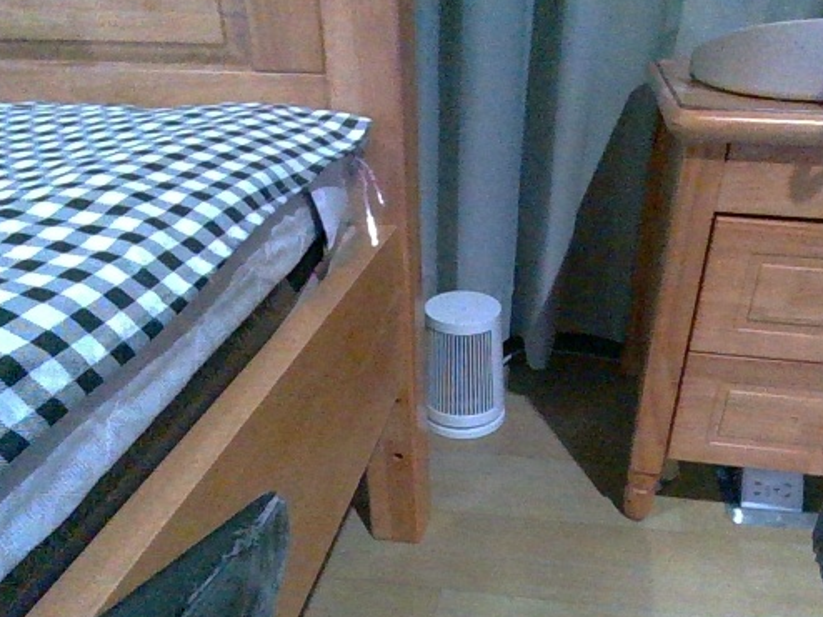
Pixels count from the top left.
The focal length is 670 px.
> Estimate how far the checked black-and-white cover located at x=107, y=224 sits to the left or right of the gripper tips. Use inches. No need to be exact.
7 inches to the left
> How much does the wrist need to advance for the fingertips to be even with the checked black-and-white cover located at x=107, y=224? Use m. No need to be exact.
0.21 meters
